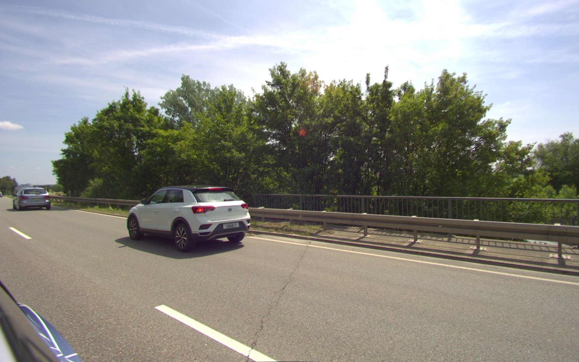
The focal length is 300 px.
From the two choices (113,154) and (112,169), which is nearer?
(113,154)

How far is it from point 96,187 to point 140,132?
10512 millimetres

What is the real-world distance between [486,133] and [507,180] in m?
1.63

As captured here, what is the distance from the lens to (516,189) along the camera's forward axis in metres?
11.1

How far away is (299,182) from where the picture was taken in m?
15.4

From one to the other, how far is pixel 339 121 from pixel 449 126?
4.10 metres

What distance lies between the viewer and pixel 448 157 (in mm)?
10765

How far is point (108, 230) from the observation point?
11023 mm

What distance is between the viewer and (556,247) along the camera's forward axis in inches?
253

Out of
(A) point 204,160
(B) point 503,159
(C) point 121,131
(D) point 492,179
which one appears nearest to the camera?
(D) point 492,179

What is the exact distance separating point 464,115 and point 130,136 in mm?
23630

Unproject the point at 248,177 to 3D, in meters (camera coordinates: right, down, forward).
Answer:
(-2.27, -0.14, 18.94)

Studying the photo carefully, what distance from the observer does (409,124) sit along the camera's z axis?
10694mm

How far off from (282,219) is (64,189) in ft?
135

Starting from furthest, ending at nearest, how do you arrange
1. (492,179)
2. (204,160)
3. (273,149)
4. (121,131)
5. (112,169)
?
(112,169), (121,131), (204,160), (273,149), (492,179)

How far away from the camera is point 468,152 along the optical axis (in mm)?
10474

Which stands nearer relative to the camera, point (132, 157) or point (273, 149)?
point (273, 149)

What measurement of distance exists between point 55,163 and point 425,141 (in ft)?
131

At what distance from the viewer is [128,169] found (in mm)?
25760

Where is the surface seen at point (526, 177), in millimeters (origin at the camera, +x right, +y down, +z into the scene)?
(8859, -81, 11026)

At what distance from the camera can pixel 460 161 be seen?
11976 mm

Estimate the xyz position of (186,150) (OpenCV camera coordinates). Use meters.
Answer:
(-6.38, -1.85, 19.55)

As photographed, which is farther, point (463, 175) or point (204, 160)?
point (204, 160)
